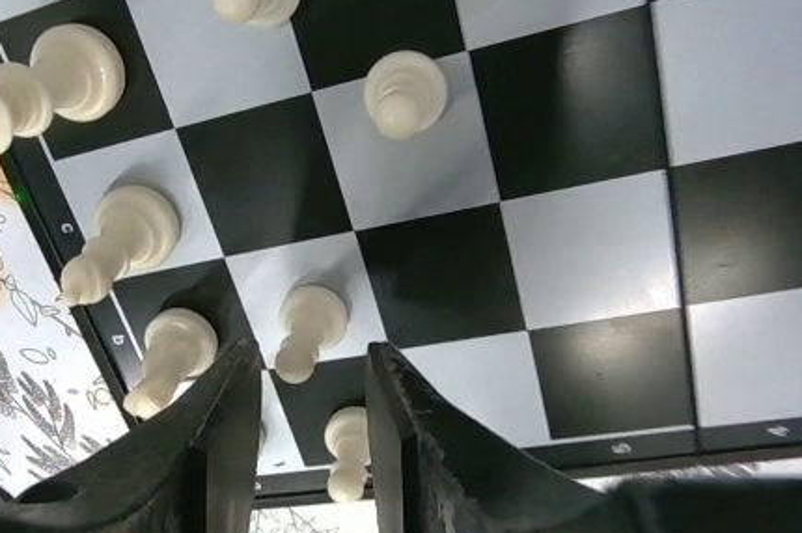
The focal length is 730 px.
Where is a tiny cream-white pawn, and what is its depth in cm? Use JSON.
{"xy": [316, 317], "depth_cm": 16.5}
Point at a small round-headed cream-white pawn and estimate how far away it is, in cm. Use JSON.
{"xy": [349, 448], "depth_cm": 17.9}
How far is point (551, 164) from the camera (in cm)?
14.5
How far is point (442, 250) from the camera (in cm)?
15.8
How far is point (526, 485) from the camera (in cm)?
7.6
